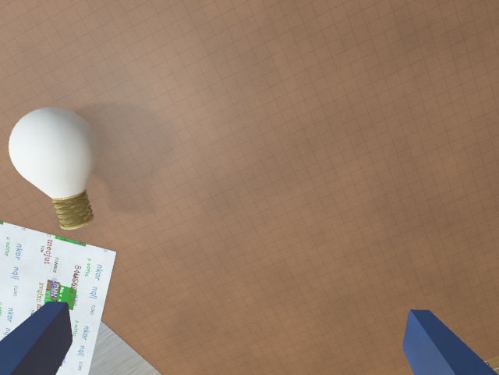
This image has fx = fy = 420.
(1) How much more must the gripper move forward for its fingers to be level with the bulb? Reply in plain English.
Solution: Around 156 millimetres to go.
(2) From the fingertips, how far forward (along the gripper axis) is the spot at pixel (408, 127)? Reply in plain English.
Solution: Roughly 211 millimetres.
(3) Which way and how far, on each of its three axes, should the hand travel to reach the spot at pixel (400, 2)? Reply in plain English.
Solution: Should be 111 millimetres right, 113 millimetres up and 208 millimetres forward.
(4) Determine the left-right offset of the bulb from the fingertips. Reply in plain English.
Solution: About 124 millimetres left.
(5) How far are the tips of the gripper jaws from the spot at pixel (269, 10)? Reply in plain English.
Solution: It measures 235 millimetres.
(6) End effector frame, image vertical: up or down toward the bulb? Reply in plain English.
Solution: Head up to aim at the bulb.
